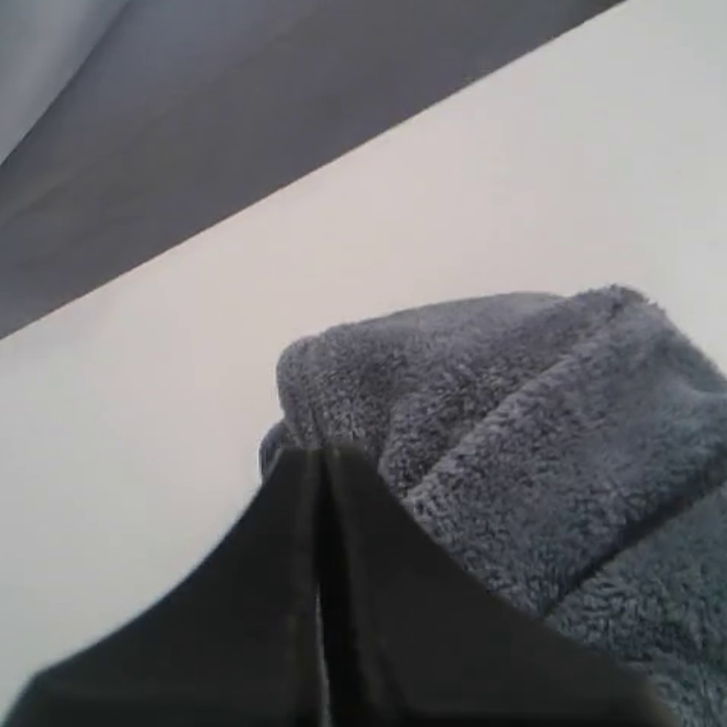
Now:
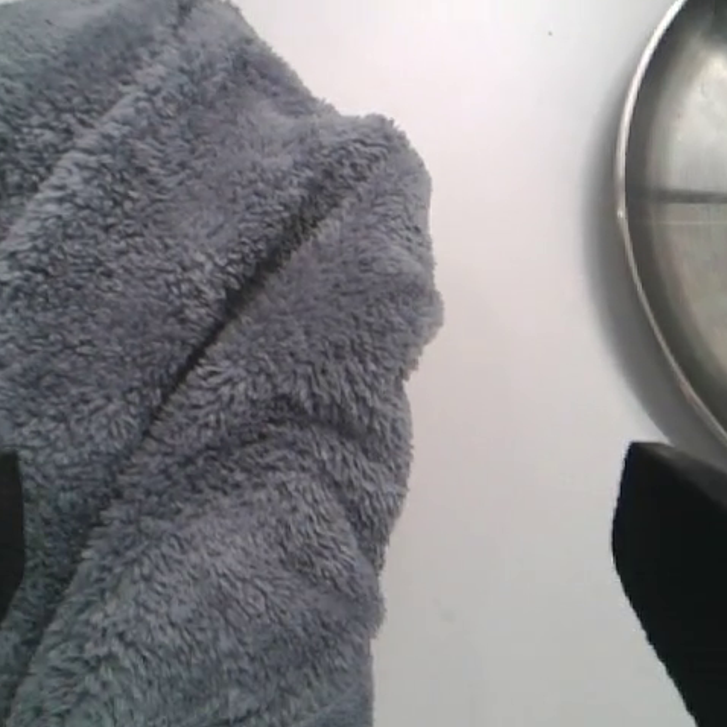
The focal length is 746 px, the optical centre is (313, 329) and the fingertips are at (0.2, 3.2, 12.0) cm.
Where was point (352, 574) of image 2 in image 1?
out of view
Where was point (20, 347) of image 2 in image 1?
[454, 523]
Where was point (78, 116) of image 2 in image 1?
[524, 370]
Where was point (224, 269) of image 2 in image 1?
[627, 500]
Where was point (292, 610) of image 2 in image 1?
out of view
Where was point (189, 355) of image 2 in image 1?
[587, 565]
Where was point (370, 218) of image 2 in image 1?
out of view
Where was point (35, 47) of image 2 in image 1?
[500, 324]
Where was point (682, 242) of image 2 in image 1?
out of view
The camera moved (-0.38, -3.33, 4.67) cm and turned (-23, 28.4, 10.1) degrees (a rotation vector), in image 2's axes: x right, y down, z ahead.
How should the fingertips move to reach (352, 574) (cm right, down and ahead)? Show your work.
In image 1: out of view, so can't triangulate
Estimated depth ≈ 17.3 cm
Right of the camera = (x - centre x) * depth / focal length = (352 - 313) * 17.3 / 746 = 0.9 cm
Down from the camera = (y - centre y) * depth / focal length = (574 - 329) * 17.3 / 746 = 5.7 cm
From the fingertips = (right, down, depth) - fingertips = (0.9, 5.7, 17.3) - (0.2, 3.2, 12.0) = (0.7, 2.5, 5.3) cm
Between the fingers? no
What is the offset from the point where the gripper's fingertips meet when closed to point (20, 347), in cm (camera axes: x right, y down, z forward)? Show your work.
In image 1: (454, 523)
Lens distortion: small
With the camera's turn undone = (454, 523) rotated by (23, -28.4, -10.1) degrees = (78, 221)
Shift in y = 221 - 347 = -126 px
Pixels from centre = 221 - 329 = -108 px
Depth = (focal length * move down - pixels from centre * move ahead) / shift = (746 * (-3.33) - (-108) * 4.67) / (-126) = (-2484.18 - (-504.36)) / (-126) = -1979.82 / (-126) = 15.7 cm
Right of the camera = (x - centre x) * depth / focal length = (20 - 313) * 15.7 / 746 = -6.2 cm
Down from the camera = (y - centre y) * depth / focal length = (347 - 329) * 15.7 / 746 = 0.4 cm
From the fingertips = (right, down, depth) - fingertips = (-6.2, 0.4, 15.7) - (0.2, 3.2, 12.0) = (-6.4, -2.8, 3.7) cm
Between the fingers? no
